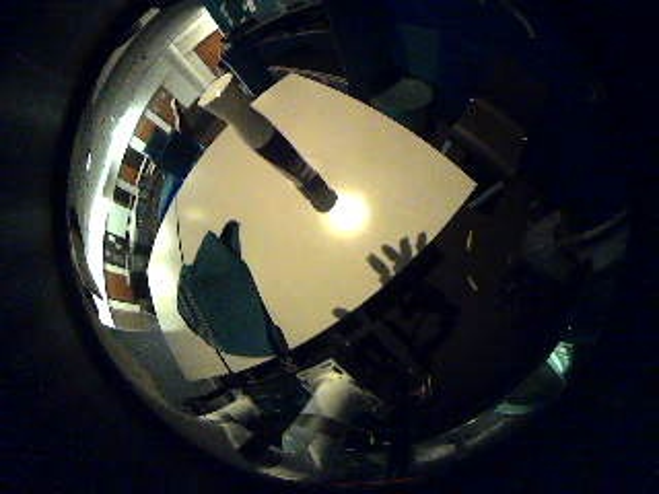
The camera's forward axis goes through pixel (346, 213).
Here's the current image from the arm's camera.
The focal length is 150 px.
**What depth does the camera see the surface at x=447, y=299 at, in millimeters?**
~917mm.

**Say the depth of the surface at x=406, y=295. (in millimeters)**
~993mm.

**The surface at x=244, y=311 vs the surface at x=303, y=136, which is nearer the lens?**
The surface at x=244, y=311.

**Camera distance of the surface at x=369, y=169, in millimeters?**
~310mm.

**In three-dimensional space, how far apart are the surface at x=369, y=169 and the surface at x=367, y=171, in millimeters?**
~6mm.

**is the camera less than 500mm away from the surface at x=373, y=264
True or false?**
True.

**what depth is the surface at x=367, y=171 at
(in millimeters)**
~310mm.

